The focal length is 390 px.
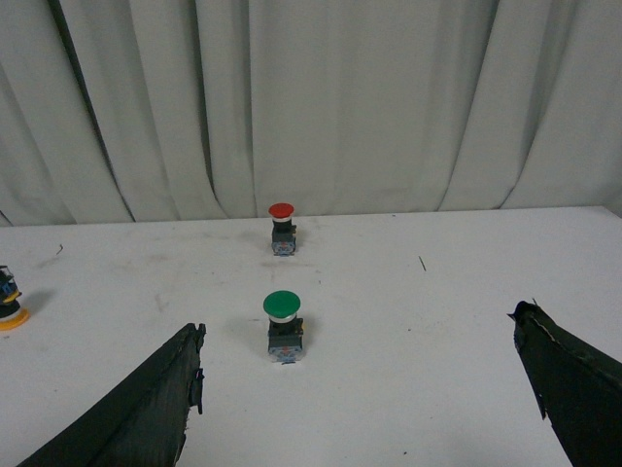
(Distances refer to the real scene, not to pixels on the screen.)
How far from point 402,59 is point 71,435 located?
0.588m

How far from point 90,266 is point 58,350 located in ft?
0.584

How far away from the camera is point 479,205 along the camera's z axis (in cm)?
71.1

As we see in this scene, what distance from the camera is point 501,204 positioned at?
71.4cm

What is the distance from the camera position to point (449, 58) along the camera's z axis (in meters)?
0.553

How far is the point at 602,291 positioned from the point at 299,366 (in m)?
0.419

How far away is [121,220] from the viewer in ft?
2.328

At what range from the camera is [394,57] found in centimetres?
54.5

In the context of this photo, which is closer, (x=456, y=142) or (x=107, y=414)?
(x=107, y=414)

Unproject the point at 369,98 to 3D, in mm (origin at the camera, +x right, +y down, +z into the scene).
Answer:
(87, -209, 578)

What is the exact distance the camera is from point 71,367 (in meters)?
0.426

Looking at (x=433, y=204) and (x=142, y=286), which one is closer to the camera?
(x=142, y=286)

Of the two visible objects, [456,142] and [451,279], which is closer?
[451,279]

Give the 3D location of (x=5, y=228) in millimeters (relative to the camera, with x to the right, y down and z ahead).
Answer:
(-567, -18, 708)

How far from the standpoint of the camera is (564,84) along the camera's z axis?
0.570 metres

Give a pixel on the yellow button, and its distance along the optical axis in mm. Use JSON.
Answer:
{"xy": [8, 305], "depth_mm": 470}

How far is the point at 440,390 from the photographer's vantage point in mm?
388

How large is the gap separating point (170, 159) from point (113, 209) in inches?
6.48
